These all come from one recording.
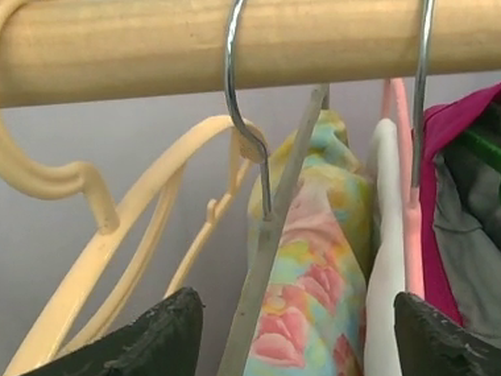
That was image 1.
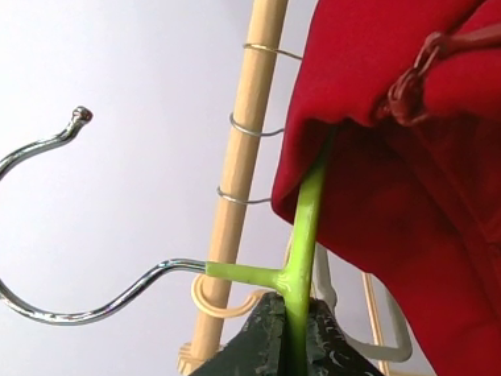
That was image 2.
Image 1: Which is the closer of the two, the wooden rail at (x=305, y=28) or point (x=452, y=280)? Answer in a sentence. I'd say the wooden rail at (x=305, y=28).
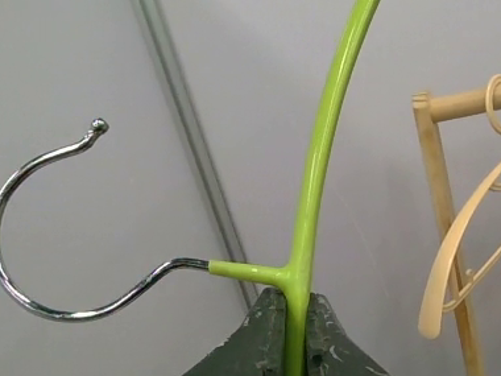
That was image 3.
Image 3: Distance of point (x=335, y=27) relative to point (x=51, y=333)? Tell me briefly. roughly 22.1 inches
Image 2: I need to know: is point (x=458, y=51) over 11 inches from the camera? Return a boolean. false
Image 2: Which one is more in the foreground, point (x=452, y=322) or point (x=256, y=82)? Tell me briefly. Point (x=452, y=322).
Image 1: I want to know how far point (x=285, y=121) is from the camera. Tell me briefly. Approximately 19.5 inches.
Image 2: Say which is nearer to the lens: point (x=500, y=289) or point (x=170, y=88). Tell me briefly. Closer: point (x=500, y=289)
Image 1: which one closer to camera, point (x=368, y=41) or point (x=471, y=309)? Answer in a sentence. It looks like point (x=368, y=41) is nearer.
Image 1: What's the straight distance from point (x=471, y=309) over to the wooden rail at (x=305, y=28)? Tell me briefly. Close to 7.8 inches.
